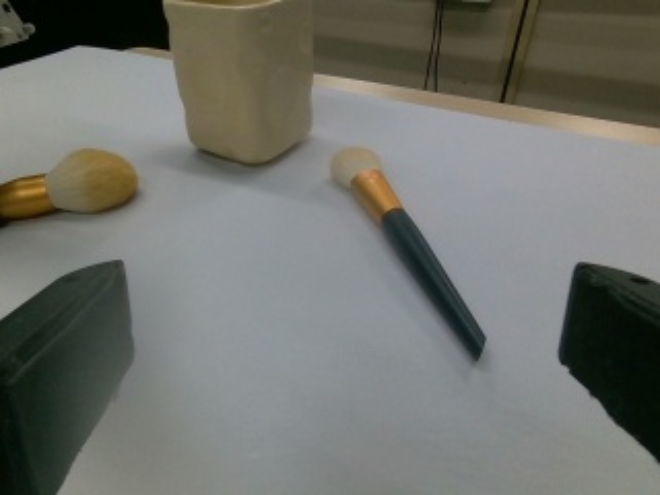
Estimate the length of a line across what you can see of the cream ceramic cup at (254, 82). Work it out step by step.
Physical size ≈ 9.4 cm
Edges: (178, 82), (310, 82)
Size in the image = 310 − 178 = 132 px
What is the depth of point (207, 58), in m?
0.290
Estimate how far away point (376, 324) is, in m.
0.210
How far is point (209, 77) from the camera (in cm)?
29.8
